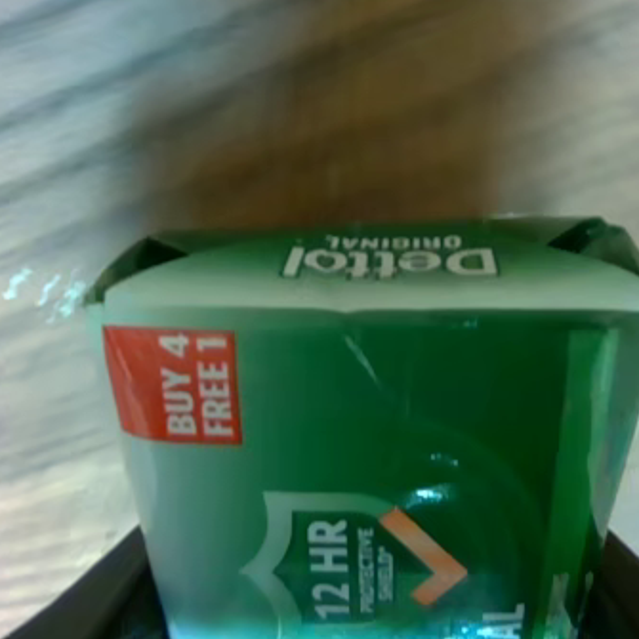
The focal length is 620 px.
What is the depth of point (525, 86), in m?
0.096
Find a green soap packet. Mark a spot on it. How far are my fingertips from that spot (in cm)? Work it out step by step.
Where the fingertips would meet: at (368, 532), depth ≈ 9.5 cm
Green soap packet: at (382, 376), depth ≈ 5.7 cm
Ahead = object depth − fingertip depth = 5.7 − 9.5 = -3.8 cm
Right of the fingertips ≈ 0.1 cm
Down from the fingertips ≈ -2.8 cm
Distance = √(ahead² + right² + down²) = √((-3.8)² + 0.1² + (-2.8)²) = 4.7 cm
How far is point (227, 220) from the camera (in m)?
0.104
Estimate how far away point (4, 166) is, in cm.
9.8
